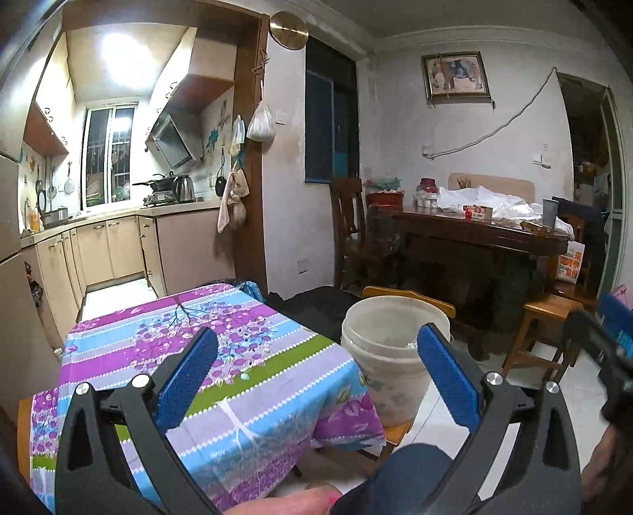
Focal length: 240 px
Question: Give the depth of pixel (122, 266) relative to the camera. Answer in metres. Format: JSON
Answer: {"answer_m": 2.108}

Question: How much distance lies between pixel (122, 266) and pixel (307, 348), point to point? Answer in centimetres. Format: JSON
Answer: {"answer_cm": 277.1}

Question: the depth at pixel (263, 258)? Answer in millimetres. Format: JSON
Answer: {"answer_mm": 1431}

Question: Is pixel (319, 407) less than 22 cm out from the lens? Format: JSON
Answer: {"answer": false}

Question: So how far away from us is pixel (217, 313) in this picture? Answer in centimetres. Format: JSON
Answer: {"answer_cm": 57.9}

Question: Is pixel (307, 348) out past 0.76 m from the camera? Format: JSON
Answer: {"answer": false}

